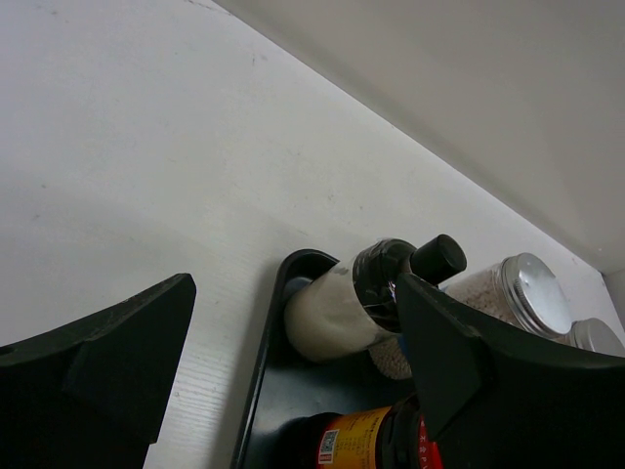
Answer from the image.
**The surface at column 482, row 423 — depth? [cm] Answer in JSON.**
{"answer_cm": 7.4}

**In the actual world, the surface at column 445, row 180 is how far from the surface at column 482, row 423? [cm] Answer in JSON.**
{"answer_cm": 55.2}

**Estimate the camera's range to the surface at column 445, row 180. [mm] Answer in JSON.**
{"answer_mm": 581}

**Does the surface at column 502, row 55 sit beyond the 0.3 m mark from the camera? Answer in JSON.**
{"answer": true}

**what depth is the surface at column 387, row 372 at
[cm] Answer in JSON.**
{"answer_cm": 33.0}

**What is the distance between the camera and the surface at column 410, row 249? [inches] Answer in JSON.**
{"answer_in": 9.9}

